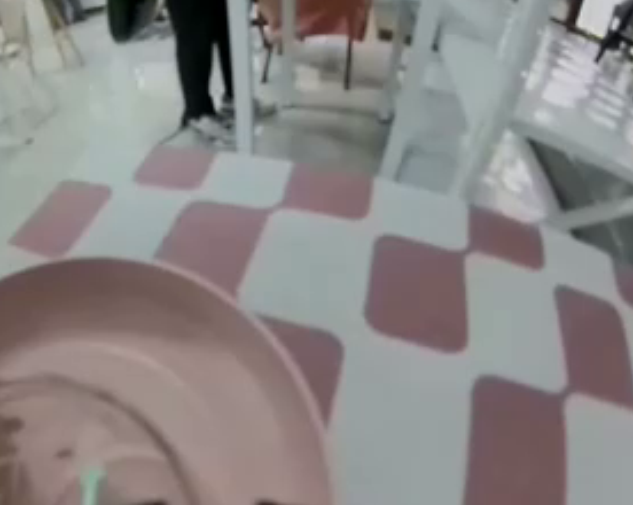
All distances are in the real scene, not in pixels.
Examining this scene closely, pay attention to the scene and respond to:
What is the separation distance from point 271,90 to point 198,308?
6.761ft

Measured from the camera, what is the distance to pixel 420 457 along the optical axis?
148 millimetres

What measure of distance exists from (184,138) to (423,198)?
1.548m

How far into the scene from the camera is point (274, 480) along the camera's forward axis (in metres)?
0.115

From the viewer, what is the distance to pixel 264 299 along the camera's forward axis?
0.197 meters

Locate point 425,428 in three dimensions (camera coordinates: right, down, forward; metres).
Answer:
(0.057, 0.082, 0.158)

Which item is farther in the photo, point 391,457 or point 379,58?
point 379,58

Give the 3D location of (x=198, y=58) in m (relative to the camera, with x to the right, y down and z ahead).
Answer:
(-0.456, -0.859, 1.397)

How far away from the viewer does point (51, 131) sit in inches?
65.71

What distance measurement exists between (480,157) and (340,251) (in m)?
0.441

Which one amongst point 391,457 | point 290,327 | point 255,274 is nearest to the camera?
point 391,457

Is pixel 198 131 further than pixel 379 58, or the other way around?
pixel 379 58

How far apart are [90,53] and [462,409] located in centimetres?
385.9

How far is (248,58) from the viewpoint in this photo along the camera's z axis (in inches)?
39.67

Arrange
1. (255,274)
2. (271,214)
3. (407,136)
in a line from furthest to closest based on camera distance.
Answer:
(407,136) → (271,214) → (255,274)

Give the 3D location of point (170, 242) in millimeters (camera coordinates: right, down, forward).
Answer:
(-96, -10, 220)

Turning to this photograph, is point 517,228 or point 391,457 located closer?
point 391,457

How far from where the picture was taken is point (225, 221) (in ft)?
0.778

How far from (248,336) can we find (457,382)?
4.55 inches

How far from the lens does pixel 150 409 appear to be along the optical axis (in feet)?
0.448

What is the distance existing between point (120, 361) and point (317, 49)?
2890mm

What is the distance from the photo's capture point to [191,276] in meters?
0.156

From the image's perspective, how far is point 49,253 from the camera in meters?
0.199
